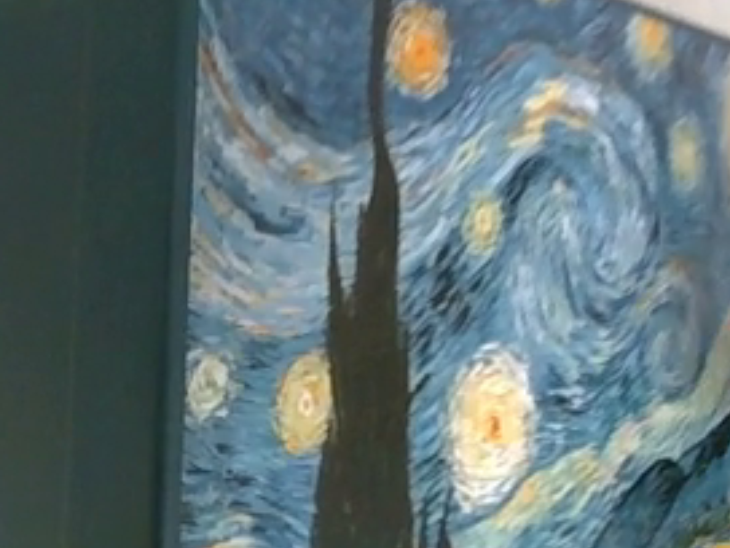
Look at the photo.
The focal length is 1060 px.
Input: How far is point (377, 84) from where the picture was taken? A rough figure will do.
Output: 0.13 m.
Input: How far is the tin at pixel (336, 444) from where the picture was taken? A rough figure will do.
Output: 0.13 m.
Input: How far is point (323, 89) from where the picture was taken? A rough figure will do.
Output: 0.12 m.
Input: How far is point (414, 84) from where the picture was taken? A rough figure will do.
Output: 0.13 m.
Input: How far is point (65, 377) from where the picture was taken? A rough figure will do.
Output: 0.12 m.
Input: How far is point (20, 428) from where the picture was taken? A rough figure will do.
Output: 0.12 m.
Input: Compared with point (199, 447), is point (522, 114) farther from the camera? Answer yes or no.
Output: Yes.
Input: Tell me how far it is between the tin at pixel (336, 444) and point (65, 377). A rough figure will do.
Output: The distance is about 0.03 m.
